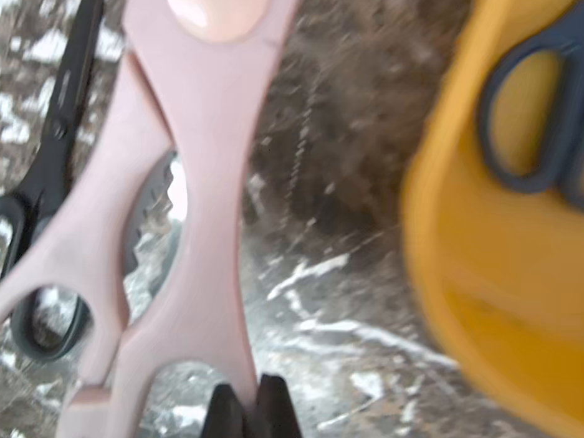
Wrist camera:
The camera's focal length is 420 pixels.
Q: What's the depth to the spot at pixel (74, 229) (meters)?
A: I'd say 0.076 m.
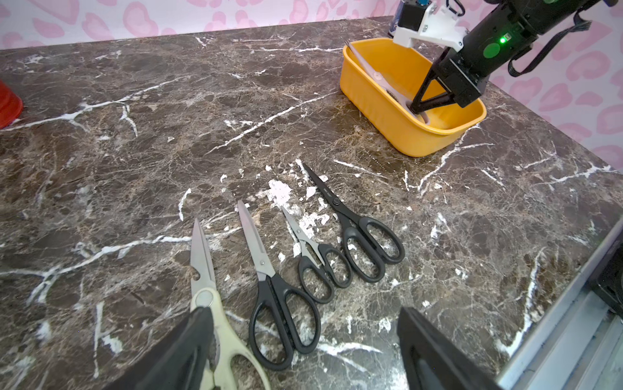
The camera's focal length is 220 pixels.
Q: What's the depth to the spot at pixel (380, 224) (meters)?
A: I'd say 0.275 m.
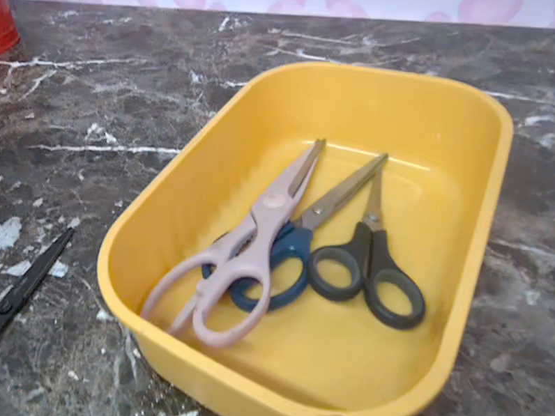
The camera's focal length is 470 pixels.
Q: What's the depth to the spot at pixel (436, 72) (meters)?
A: I'd say 0.483 m.
